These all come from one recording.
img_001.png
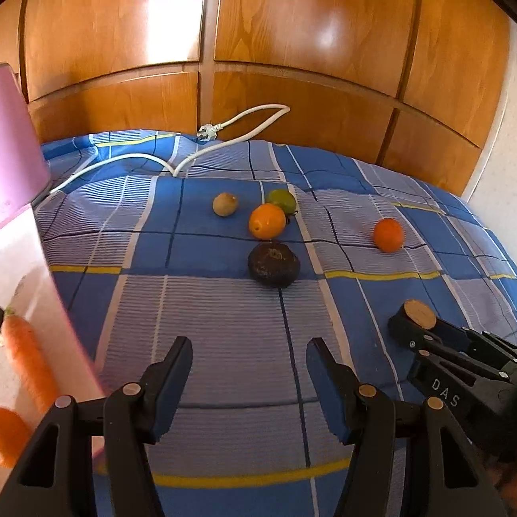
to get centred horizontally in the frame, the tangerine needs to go left.
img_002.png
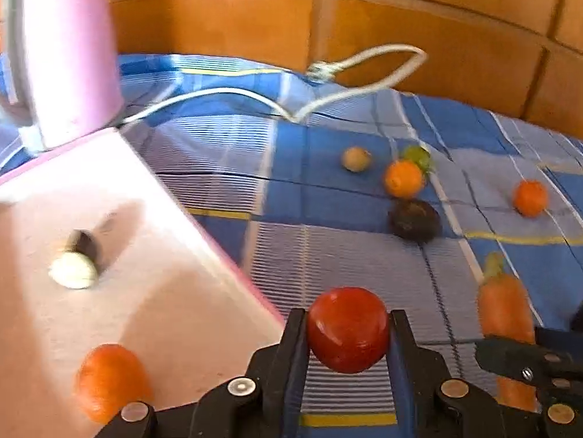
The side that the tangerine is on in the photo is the left.
